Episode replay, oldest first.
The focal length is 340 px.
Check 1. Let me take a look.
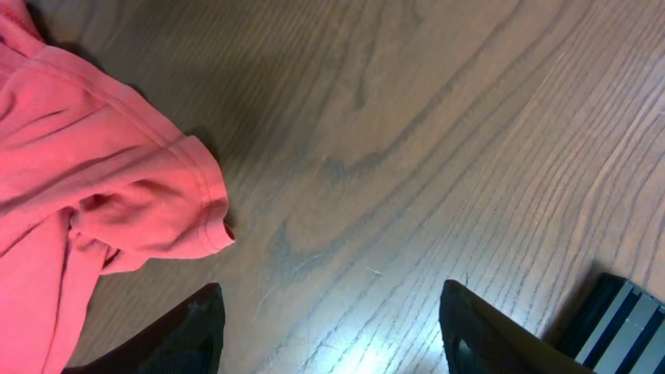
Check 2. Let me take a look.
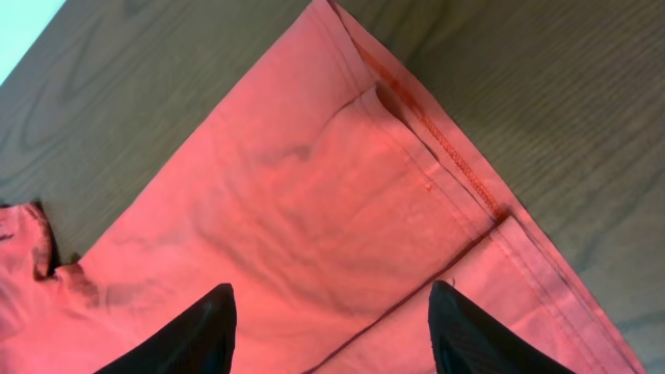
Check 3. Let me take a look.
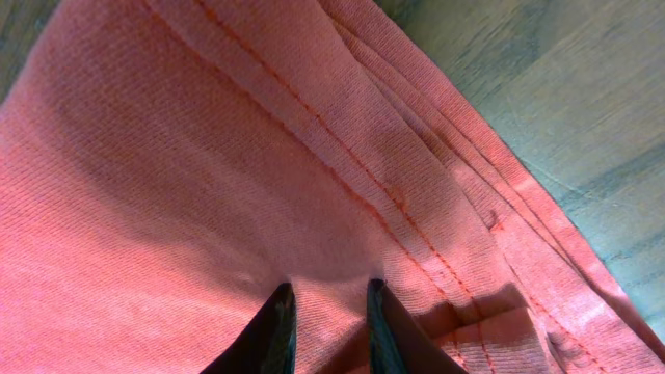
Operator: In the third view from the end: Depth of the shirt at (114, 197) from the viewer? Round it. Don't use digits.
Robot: nine inches
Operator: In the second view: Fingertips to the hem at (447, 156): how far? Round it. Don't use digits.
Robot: seven inches
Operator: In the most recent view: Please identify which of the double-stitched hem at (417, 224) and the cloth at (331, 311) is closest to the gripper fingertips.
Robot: the cloth
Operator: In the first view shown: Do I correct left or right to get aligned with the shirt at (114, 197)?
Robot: left
